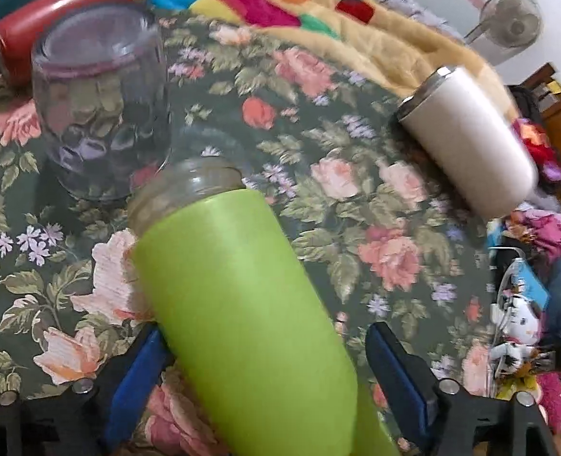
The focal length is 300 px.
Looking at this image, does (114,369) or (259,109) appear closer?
(114,369)

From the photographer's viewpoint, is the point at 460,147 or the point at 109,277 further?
the point at 460,147

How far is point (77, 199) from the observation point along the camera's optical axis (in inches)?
5.17

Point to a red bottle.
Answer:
(51, 10)

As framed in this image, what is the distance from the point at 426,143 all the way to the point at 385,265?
0.410 feet

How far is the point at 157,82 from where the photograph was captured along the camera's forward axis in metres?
0.110

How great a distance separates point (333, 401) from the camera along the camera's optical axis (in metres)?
0.084

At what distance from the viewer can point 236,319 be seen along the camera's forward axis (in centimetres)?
8.8

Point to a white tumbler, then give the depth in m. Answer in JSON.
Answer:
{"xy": [472, 136], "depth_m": 0.198}

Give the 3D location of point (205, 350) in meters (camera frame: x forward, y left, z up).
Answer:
(0.088, 0.024, -0.040)

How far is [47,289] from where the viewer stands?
0.111m

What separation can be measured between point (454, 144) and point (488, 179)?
4.3 cm

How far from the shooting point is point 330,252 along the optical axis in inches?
6.98

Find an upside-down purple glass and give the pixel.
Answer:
(103,103)

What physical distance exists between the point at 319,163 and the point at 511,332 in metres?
0.603

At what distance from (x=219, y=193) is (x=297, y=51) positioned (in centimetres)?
20.7

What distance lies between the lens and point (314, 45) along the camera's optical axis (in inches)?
15.44

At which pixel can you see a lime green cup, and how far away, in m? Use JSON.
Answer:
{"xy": [246, 318], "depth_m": 0.088}

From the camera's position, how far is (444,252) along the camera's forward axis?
22.2 cm

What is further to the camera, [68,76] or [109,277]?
[109,277]

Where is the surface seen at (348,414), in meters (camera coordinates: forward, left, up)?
(0.084, -0.024, -0.063)
